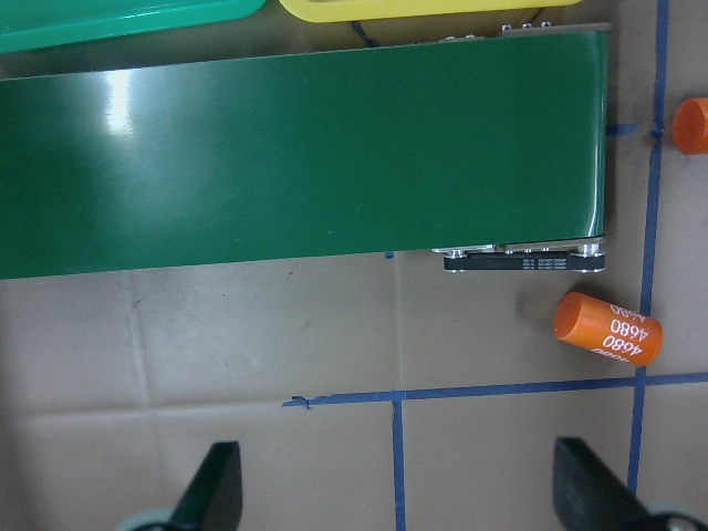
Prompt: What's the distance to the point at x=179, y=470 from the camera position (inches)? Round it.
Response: Somewhere near 20 inches.

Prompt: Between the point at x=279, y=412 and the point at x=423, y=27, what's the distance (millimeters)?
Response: Around 377 millimeters, point to point.

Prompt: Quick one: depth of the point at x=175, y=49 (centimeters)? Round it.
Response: I'd estimate 43 centimeters.

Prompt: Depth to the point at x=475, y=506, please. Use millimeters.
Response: Around 528 millimeters.

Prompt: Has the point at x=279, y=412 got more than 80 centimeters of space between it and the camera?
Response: no

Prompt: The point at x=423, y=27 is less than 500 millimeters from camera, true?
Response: yes

